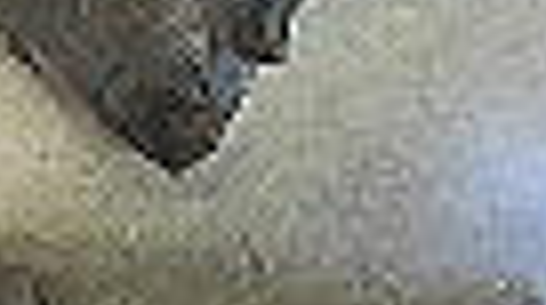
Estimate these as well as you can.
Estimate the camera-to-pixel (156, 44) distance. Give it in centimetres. 38.8 cm
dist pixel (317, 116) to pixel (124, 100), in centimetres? 25.0 cm
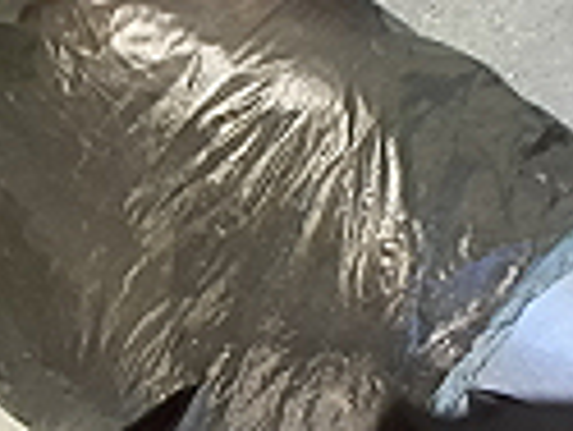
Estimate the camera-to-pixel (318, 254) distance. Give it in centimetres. 14.4 cm
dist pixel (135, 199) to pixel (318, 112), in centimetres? 7.9 cm
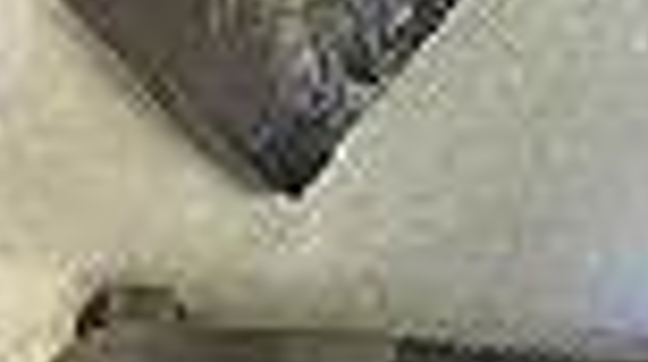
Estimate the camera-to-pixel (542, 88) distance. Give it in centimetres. 77.3 cm
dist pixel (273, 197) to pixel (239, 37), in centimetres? 21.8 cm
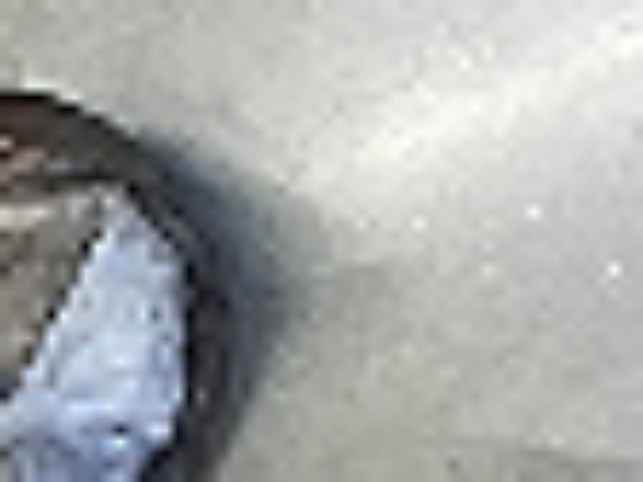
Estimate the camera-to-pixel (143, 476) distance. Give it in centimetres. 85.2 cm
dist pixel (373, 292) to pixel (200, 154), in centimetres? 21.1 cm
